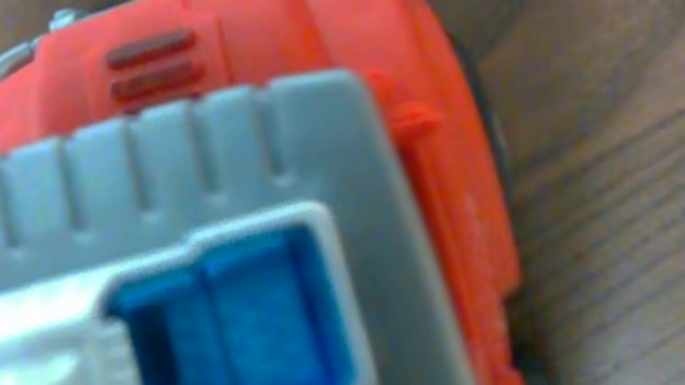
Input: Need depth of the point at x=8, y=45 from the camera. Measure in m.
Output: The point at x=8, y=45 sits about 0.103 meters away.
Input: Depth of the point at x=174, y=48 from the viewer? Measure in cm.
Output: 6.9 centimeters from the camera.
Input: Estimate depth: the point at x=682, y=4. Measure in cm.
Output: 9.4 centimeters.
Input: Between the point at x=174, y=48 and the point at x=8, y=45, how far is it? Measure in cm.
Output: roughly 5.2 centimeters
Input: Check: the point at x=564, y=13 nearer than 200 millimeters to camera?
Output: Yes.
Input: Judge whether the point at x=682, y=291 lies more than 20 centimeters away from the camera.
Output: No.
